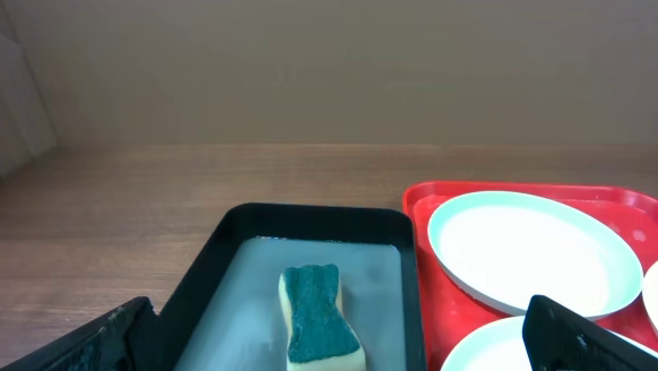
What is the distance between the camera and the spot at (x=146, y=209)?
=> Measured from the camera, the spot at (x=146, y=209) is 46.8 cm away.
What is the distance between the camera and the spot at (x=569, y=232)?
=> Measured from the camera, the spot at (x=569, y=232) is 37.6 cm away.
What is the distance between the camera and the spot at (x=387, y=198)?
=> Measured from the camera, the spot at (x=387, y=198) is 46.6 cm away.
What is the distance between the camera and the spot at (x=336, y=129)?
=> Measured from the camera, the spot at (x=336, y=129) is 61.8 cm away.
